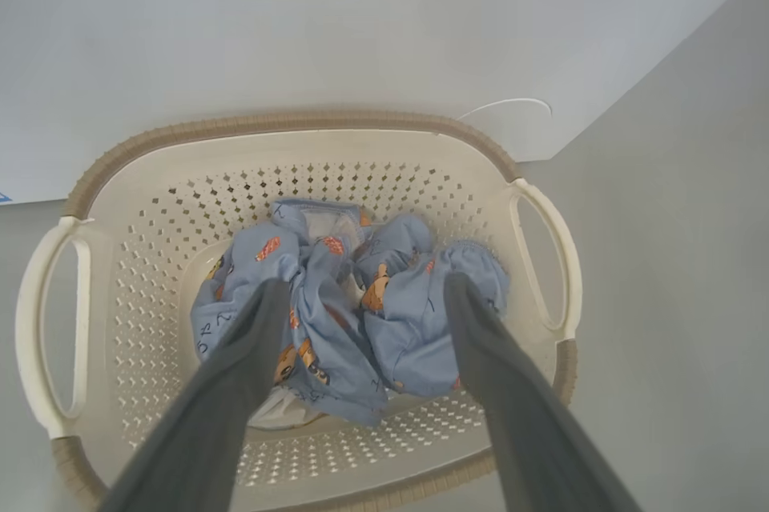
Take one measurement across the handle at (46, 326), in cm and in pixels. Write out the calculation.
Physical size ≈ 3.6 cm
Endpoints: (16, 325), (87, 328)
Size in the image = √((87 − 16)² + (328 − 325)²) = 71 px
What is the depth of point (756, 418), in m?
0.383
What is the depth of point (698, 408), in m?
0.377
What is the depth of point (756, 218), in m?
0.481
